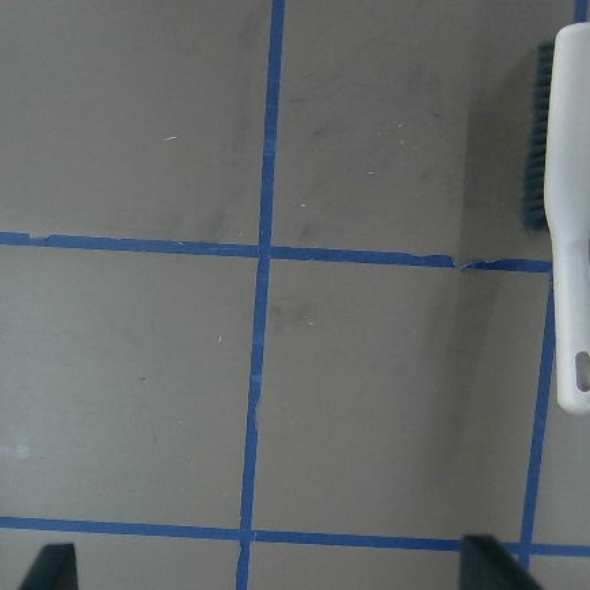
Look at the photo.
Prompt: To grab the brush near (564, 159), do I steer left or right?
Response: Right

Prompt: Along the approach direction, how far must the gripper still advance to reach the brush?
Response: Around 30.6 centimeters

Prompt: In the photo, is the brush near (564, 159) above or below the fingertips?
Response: Above

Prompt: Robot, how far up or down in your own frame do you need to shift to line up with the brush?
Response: Up 14.7 centimeters

